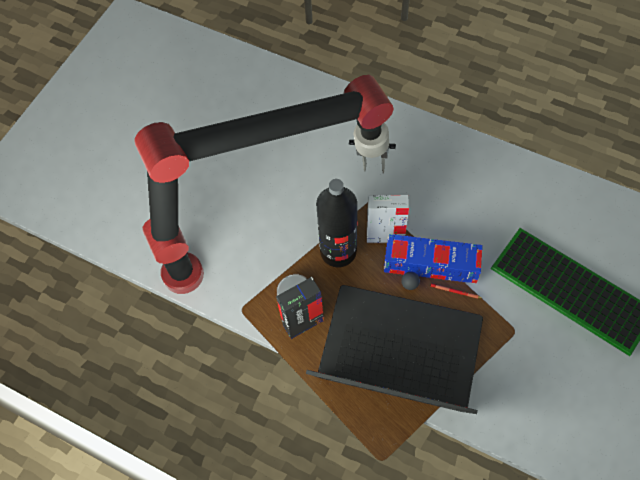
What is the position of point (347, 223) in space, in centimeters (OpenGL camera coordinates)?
(5.8, 3.5, -160.8)

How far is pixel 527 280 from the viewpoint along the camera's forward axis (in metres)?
1.753

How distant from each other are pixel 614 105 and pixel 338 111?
67.23 inches

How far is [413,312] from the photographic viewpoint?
1.728 meters

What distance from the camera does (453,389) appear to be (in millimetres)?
1646

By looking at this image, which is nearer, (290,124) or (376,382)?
(290,124)

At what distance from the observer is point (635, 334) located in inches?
66.37

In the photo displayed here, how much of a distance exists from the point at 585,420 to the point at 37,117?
5.111 ft

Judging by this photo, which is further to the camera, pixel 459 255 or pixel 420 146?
pixel 420 146

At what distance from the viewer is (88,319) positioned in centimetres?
250.7

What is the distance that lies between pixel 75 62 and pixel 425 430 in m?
1.481

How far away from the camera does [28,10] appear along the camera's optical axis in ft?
10.238

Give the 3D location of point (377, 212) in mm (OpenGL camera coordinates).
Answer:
(128, 61, -1686)

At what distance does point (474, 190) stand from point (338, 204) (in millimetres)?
470

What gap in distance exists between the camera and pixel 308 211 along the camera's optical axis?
1870 mm

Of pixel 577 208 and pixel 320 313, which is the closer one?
pixel 320 313

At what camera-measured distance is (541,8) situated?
302.4cm

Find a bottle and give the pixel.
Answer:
(337, 224)
